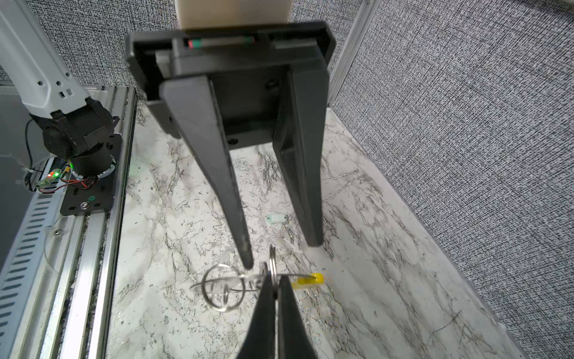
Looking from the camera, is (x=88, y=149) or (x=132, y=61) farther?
(x=88, y=149)

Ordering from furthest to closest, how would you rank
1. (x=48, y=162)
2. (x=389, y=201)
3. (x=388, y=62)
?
(x=388, y=62), (x=389, y=201), (x=48, y=162)

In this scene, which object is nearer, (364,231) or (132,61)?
(132,61)

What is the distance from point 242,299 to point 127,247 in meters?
0.22

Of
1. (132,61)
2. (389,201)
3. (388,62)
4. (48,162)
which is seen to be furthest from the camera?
(388,62)

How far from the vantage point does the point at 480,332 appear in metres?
0.41

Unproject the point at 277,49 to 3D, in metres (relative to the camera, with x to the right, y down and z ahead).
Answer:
(0.000, -0.053, 0.094)

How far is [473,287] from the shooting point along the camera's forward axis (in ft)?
1.62

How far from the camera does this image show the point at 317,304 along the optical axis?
367 millimetres

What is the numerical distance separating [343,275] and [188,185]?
0.38m

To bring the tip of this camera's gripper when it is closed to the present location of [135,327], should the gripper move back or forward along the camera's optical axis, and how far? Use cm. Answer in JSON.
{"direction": "forward", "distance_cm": 19.2}

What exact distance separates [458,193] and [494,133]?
0.496 feet

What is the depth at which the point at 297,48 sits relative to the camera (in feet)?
0.32

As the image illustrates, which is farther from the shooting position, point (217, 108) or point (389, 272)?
point (389, 272)

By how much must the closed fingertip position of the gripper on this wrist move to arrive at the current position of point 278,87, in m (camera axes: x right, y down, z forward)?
(0.001, -0.092, 0.012)

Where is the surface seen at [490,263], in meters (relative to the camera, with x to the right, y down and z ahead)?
(0.499, 0.202, 0.471)

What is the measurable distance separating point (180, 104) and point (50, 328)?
39.0 centimetres

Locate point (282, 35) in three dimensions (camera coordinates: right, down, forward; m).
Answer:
(0.002, -0.064, 0.101)

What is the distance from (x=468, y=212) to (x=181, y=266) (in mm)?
668

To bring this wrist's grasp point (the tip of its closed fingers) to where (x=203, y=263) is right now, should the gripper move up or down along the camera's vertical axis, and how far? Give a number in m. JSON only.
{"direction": "down", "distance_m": 0.104}

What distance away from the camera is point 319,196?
0.10 meters

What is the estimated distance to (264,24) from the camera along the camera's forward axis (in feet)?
0.33

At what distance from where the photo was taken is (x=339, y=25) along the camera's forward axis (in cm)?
70.8

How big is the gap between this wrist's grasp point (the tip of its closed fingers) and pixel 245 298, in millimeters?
298

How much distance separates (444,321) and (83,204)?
0.73 meters

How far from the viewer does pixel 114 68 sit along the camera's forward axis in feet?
1.89

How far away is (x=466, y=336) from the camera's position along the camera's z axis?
398mm
